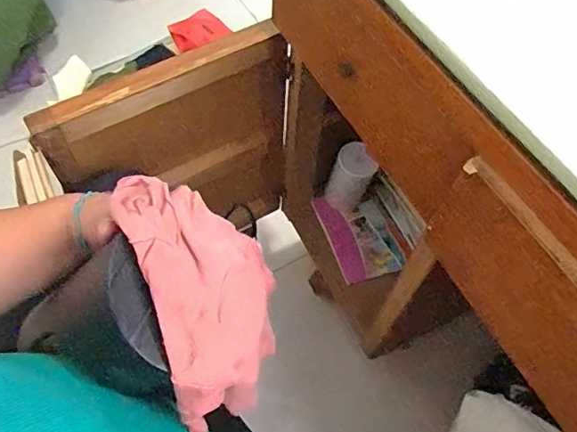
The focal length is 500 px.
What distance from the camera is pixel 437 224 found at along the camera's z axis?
2.844 ft

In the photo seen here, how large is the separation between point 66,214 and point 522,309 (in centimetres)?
72.4

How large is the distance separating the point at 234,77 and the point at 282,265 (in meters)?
0.497

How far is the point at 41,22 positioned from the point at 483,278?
1.144 m

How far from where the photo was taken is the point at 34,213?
40.4 cm

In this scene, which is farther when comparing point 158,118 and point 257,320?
point 158,118

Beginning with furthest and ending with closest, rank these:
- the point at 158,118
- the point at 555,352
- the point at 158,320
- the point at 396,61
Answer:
the point at 555,352 → the point at 396,61 → the point at 158,118 → the point at 158,320

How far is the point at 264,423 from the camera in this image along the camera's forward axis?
866 millimetres

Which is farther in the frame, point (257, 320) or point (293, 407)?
point (293, 407)

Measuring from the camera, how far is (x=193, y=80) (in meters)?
0.593

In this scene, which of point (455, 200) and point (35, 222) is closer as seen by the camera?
point (35, 222)

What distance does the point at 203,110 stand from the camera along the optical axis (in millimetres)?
662

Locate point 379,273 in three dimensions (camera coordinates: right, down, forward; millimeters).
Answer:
(163, 102, 896)

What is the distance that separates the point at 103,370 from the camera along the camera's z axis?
14.34 inches

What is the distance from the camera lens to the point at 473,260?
858 millimetres

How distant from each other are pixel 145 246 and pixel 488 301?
699 millimetres

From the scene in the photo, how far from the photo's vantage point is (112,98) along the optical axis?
55.6 centimetres

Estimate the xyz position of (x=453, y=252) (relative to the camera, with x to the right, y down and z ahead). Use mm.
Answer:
(282, 62, 862)

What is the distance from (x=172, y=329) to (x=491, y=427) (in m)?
0.424

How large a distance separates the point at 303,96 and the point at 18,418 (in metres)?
0.549

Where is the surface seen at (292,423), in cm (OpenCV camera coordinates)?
(0.7, 35.8, 86.0)

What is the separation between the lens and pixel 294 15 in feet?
1.946

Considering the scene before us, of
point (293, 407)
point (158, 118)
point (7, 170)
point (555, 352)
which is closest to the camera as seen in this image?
point (158, 118)
